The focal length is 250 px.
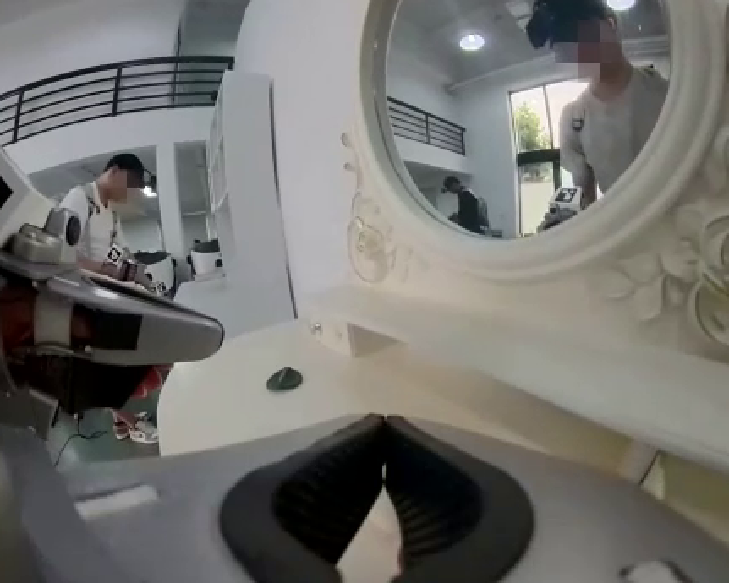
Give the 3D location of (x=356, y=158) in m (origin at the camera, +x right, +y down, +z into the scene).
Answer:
(-0.019, -0.253, 0.452)

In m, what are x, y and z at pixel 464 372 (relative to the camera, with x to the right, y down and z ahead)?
(0.141, 0.116, 0.337)

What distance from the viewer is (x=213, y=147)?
1.405 metres

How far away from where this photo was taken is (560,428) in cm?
19.9

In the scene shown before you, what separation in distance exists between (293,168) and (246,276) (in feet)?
1.903

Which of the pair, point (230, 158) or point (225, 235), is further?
point (225, 235)

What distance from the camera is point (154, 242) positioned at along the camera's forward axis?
104.30 inches

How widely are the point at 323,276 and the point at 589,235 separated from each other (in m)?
0.838

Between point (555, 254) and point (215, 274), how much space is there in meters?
2.227

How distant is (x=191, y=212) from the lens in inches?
111.53

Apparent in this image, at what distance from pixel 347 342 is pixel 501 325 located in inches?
9.51

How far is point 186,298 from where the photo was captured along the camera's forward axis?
3.967 ft

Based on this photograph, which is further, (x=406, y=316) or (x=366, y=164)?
(x=366, y=164)

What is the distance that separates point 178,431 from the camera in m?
0.268

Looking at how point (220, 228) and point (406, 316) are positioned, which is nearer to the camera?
point (406, 316)

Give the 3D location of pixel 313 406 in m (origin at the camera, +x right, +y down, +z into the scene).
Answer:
(-0.066, 0.145, 0.307)

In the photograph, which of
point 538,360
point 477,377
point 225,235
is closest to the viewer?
point 538,360

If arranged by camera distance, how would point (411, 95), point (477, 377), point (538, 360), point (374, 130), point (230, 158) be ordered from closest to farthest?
point (538, 360) < point (477, 377) < point (411, 95) < point (374, 130) < point (230, 158)

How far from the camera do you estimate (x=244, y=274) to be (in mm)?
1236

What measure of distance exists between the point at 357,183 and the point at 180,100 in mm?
3613

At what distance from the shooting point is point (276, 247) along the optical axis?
4.272 ft

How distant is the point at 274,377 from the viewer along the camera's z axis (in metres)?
0.366

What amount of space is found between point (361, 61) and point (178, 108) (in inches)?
129.64
